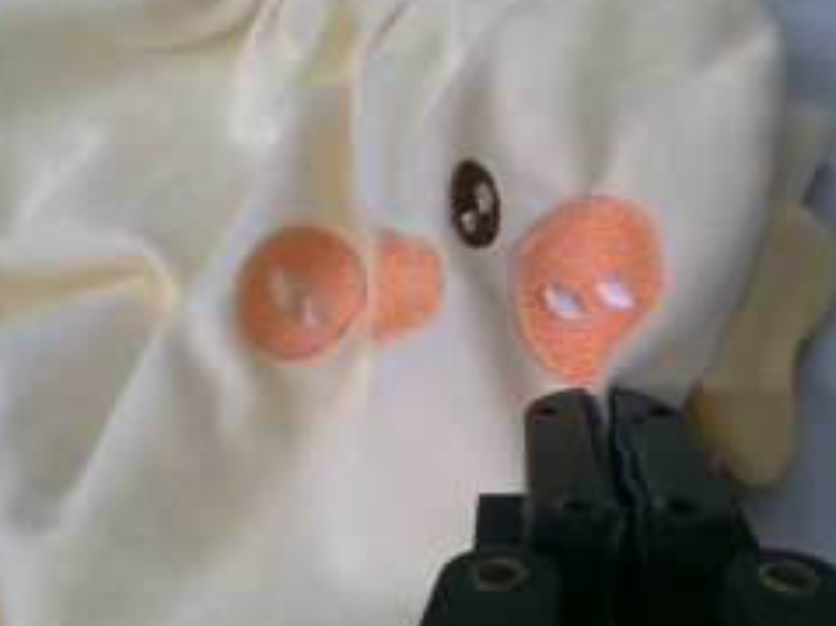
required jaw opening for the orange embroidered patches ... 2.9 centimetres
